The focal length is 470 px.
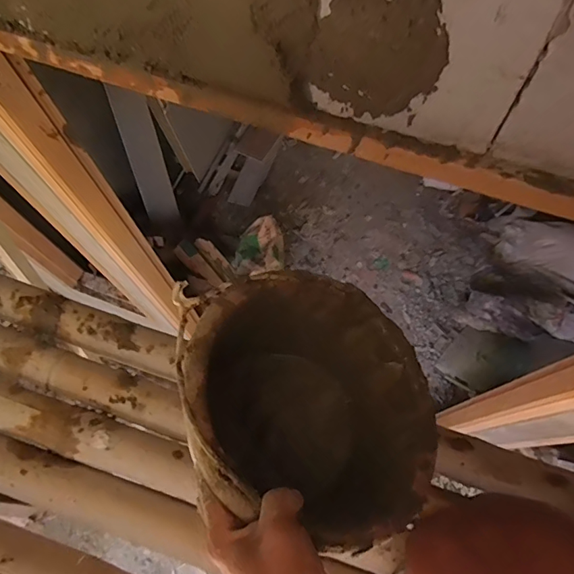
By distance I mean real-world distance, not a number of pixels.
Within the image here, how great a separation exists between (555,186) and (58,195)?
3.543ft

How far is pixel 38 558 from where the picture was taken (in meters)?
0.561

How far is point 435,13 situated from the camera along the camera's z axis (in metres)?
0.394

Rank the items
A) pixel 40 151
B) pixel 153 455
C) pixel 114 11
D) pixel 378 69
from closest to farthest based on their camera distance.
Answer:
pixel 378 69 < pixel 114 11 < pixel 153 455 < pixel 40 151

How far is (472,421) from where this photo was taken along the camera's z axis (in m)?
1.604

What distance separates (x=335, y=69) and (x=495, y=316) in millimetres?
2232

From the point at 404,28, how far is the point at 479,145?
15.9 cm

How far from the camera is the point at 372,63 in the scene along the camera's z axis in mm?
458

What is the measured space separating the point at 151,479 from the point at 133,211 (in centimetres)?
230.2

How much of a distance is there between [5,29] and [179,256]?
199.7 cm

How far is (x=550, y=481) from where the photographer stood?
607mm

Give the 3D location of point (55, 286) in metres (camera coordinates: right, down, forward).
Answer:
(-1.093, -0.002, 2.224)

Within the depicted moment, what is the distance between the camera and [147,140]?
2.622 metres

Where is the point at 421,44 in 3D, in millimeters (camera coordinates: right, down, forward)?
(120, -217, 421)

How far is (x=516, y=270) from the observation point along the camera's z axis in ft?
8.519

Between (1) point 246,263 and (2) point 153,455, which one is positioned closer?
(2) point 153,455

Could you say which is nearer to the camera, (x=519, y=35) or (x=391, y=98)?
(x=519, y=35)

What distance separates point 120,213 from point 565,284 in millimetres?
2269

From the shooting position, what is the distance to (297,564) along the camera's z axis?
1.014 feet

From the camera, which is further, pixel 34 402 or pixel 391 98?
pixel 34 402

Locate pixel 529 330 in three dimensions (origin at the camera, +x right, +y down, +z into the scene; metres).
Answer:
(1.237, 0.222, 2.398)

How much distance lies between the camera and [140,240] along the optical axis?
152.7 cm

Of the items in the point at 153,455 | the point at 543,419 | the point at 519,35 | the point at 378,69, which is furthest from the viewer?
the point at 543,419
